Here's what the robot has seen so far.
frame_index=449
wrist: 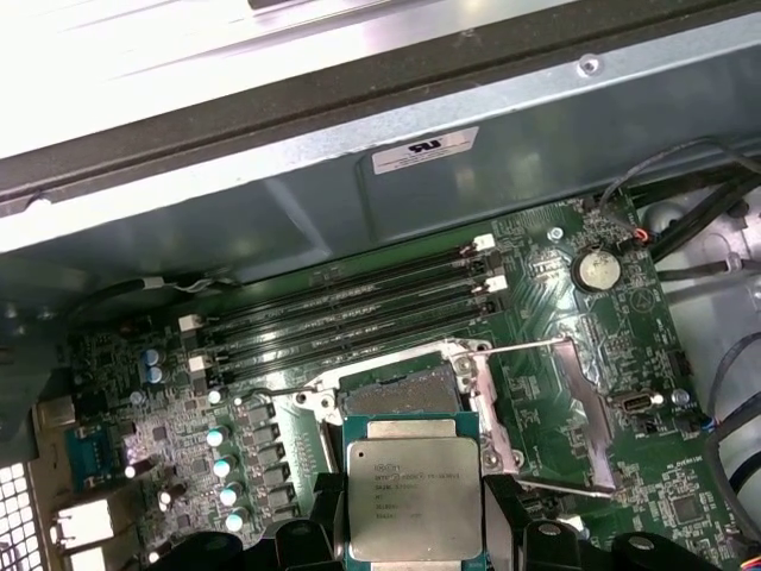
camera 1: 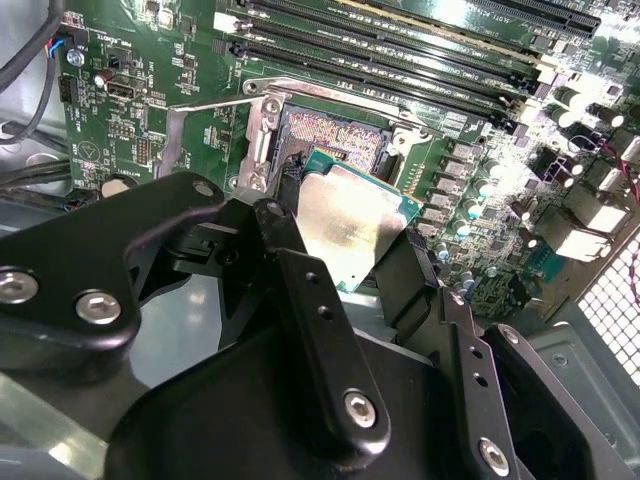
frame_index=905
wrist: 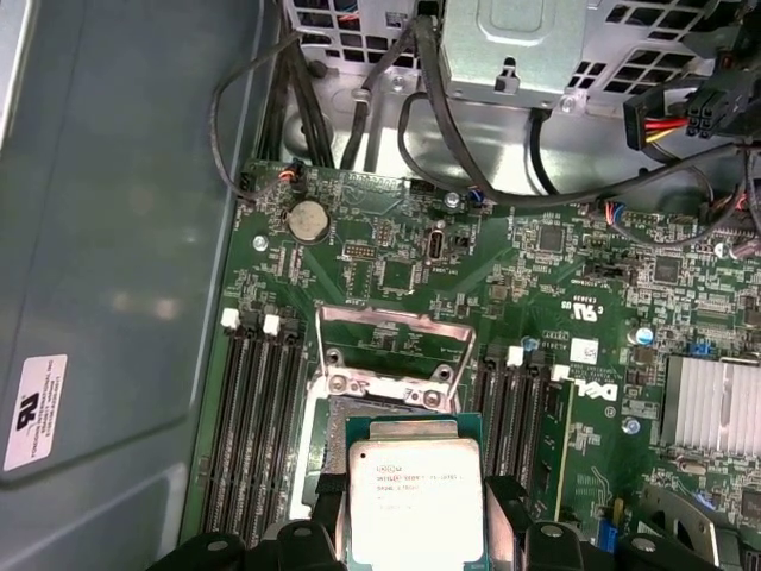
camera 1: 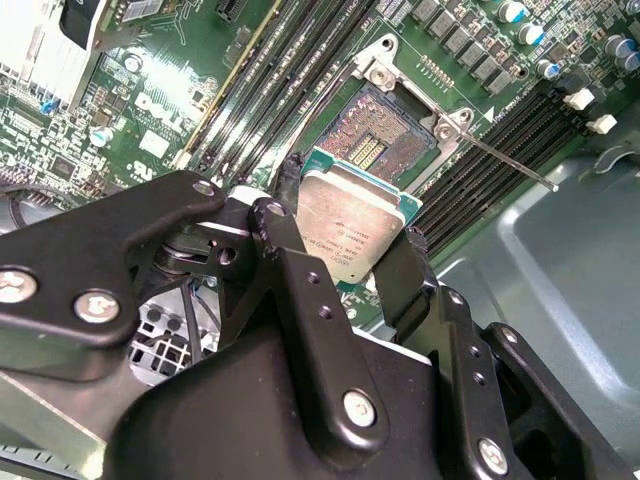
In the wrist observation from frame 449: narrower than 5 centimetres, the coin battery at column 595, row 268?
yes
